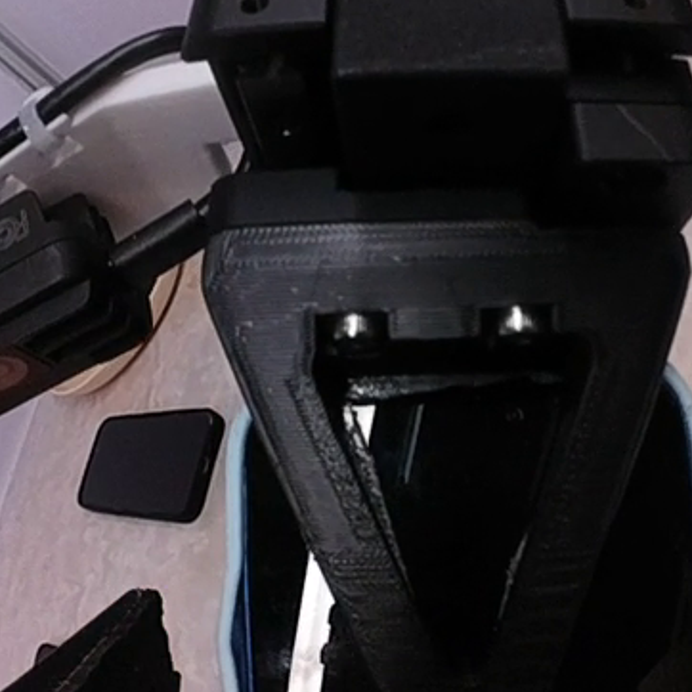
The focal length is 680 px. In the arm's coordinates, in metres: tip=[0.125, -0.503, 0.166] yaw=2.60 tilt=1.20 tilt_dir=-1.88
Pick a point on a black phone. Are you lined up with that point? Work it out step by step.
Black phone: at (151, 461)
Going straight down, the gripper lands at: (453, 630)
Offset right in the picture: about -0.319 m
Offset up in the picture: about 0.159 m
Picture right, in the arm's axes = (cos(yaw), sin(yaw)) = (cos(2.60), sin(2.60)) = (-0.857, 0.516)
Picture up, in the arm's axes = (-sin(yaw), cos(yaw)) = (-0.516, -0.857)
Move = offset right * picture right + offset up * picture up = -0.319 * (-0.857, 0.516) + 0.159 * (-0.516, -0.857) = (0.191, -0.301) m
Target = tip + move = (0.125, -0.503) + (0.191, -0.301) = (0.316, -0.804) m
Length of the move = sqrt(0.191^2 + (-0.301)^2) = 0.356 m
Lined up (within 0.02 m)? 0.356 >= 0.02, so no
